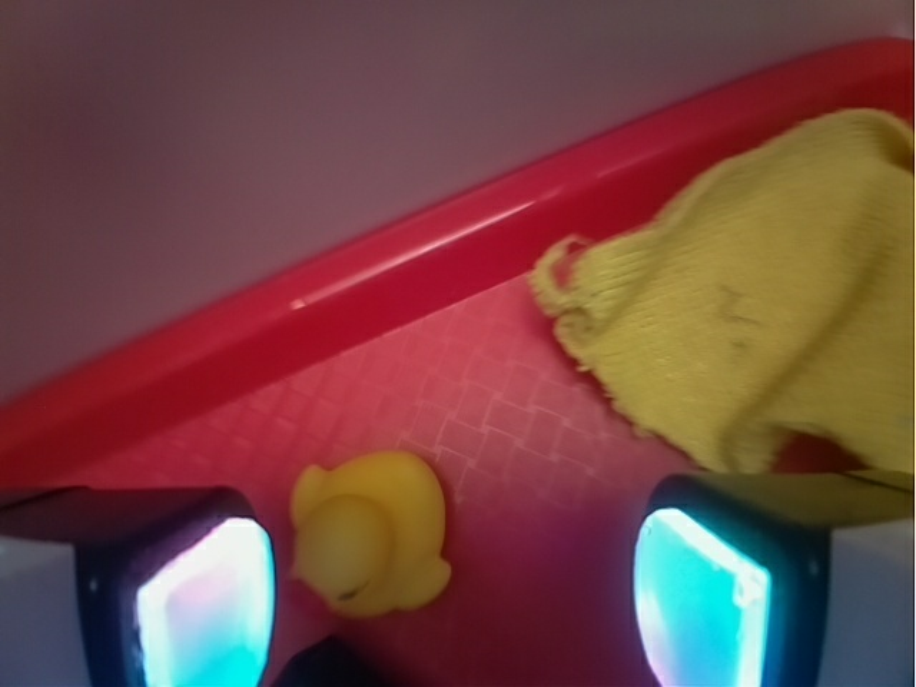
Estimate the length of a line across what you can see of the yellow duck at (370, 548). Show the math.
Actual size ≈ 3.5 cm
Opposite edges: (362, 456), (376, 614)
Apparent size = √((376 - 362)² + (614 - 456)²) = 159 px
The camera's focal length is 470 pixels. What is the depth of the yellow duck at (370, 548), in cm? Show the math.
Distance from the camera = focal length × actual size / apparent size = 470 × 3.5 / 159 = 10.3 cm
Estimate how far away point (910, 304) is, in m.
0.093
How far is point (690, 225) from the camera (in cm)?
10.9
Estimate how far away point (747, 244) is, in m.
0.111
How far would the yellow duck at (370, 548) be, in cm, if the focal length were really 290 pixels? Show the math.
Distance from the camera = focal length × actual size / apparent size = 290 × 3.5 / 159 = 6.4 cm
